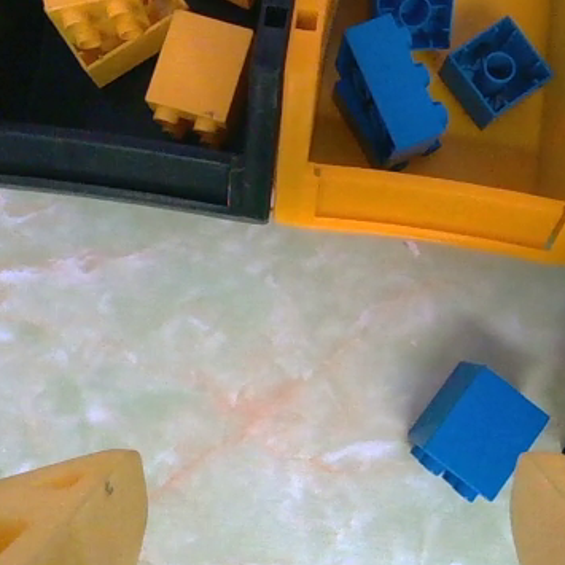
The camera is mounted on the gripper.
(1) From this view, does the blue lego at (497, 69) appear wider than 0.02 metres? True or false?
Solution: True
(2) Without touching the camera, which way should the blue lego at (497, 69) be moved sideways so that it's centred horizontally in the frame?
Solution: Left
